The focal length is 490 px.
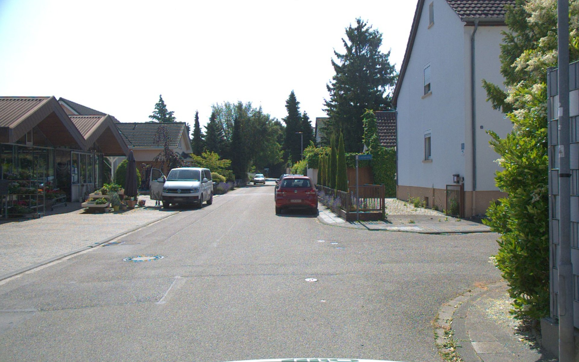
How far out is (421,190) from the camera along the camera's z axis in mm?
22000

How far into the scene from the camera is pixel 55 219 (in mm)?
18615

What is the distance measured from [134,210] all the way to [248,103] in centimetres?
4592

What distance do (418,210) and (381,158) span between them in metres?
11.6

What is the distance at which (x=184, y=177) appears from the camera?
2557 cm

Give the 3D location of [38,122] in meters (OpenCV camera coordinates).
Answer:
(-10.15, -2.10, 19.32)

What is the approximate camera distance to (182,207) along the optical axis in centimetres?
2492

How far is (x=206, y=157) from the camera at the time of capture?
50.9 meters

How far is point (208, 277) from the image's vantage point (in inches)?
292

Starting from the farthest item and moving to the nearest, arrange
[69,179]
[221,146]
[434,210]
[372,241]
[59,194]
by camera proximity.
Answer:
[221,146]
[69,179]
[59,194]
[434,210]
[372,241]

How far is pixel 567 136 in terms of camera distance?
3.81 m

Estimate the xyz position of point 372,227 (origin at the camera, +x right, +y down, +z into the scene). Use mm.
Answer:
(2366, 1410, 14777)

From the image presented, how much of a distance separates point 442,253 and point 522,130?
4687 mm

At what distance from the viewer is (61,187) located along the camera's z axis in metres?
25.8

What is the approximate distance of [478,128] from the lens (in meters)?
16.6

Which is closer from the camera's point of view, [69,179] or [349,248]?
[349,248]

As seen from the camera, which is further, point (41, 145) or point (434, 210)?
point (41, 145)

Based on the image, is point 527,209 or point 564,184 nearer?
point 564,184

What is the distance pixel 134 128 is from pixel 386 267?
44.9m

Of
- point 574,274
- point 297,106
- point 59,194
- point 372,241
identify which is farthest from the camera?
point 297,106

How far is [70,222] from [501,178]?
16358mm

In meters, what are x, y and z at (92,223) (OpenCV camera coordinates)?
(-7.02, 1.52, 16.94)

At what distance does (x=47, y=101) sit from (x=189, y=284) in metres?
16.5
